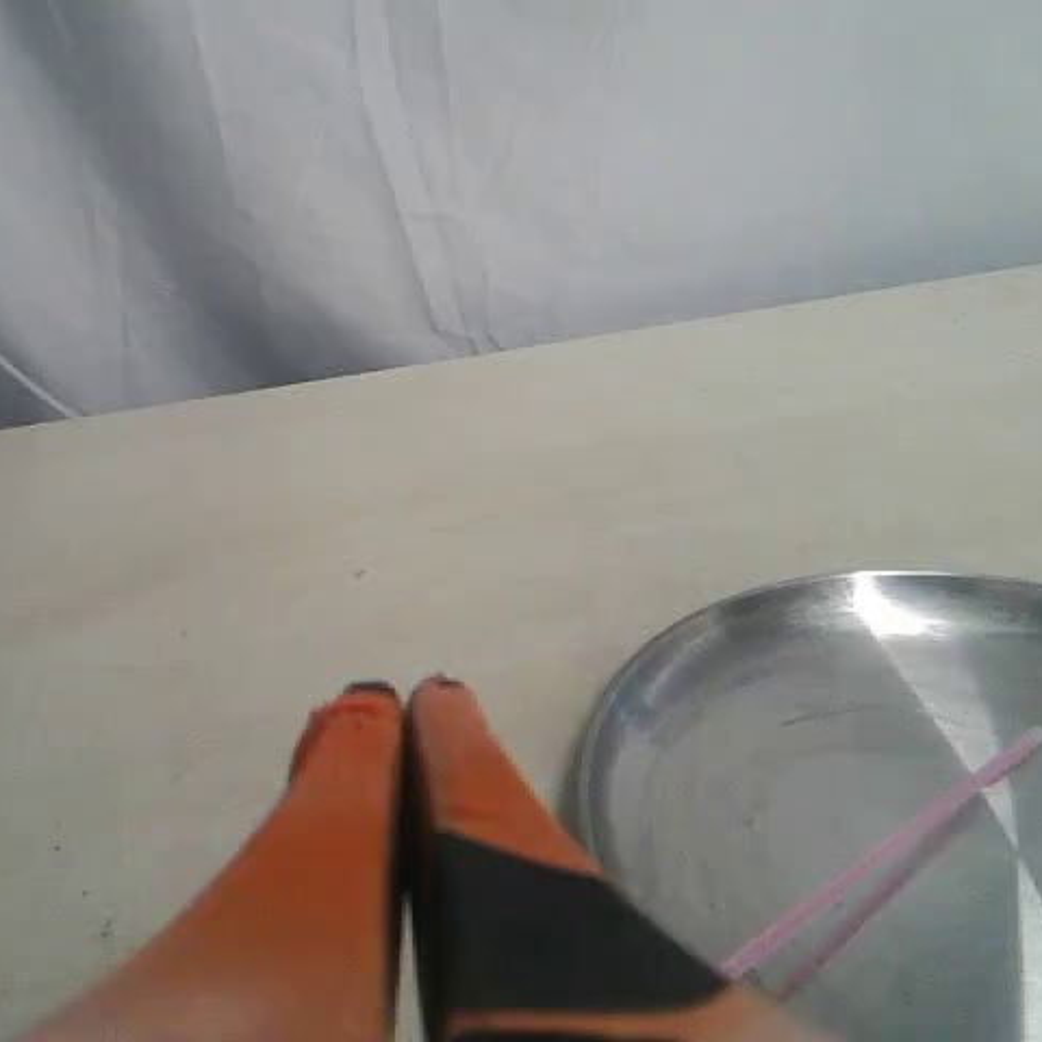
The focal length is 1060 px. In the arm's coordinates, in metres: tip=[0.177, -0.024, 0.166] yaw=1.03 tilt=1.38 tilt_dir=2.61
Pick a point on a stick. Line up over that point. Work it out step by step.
Stick: at (884, 852)
Spot straight below the gripper: below the picture
Error right in the picture ≈ 0.139 m
Error up in the picture ≈ 0.132 m
Picture right, in the arm's axes = (cos(yaw), sin(yaw)) = (cos(1.03), sin(1.03)) = (0.515, 0.857)
Picture up, in the arm's axes = (-sin(yaw), cos(yaw)) = (-0.857, 0.515)
Move = error right · picture right + error up · picture up = 0.139 · (0.515, 0.857) + 0.132 · (-0.857, 0.515) = (-0.042, 0.187) m
Goal = tip + move = (0.177, -0.024) + (-0.042, 0.187) = (0.135, 0.163) m
Length of the move = √((-0.042)² + 0.187²) = 0.192 m
Lined up before moving (within 0.02 m)? 0.192 ≥ 0.02, so no
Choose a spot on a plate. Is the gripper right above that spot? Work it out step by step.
Plate: at (676, 741)
Spot straight below the gripper: below the picture
Error right in the picture ≈ 0.087 m
Error up in the picture ≈ 0.177 m
Picture right, in the arm's axes = (cos(yaw), sin(yaw)) = (cos(1.03), sin(1.03)) = (0.515, 0.857)
Picture up, in the arm's axes = (-sin(yaw), cos(yaw)) = (-0.857, 0.515)
Move = error right · picture right + error up · picture up = 0.087 · (0.515, 0.857) + 0.177 · (-0.857, 0.515) = (-0.107, 0.166) m
Goal = tip + move = (0.177, -0.024) + (-0.107, 0.166) = (0.070, 0.142) m
Length of the move = √((-0.107)² + 0.166²) = 0.197 m
Lined up (within 0.02 m)? 0.197 ≥ 0.02, so no
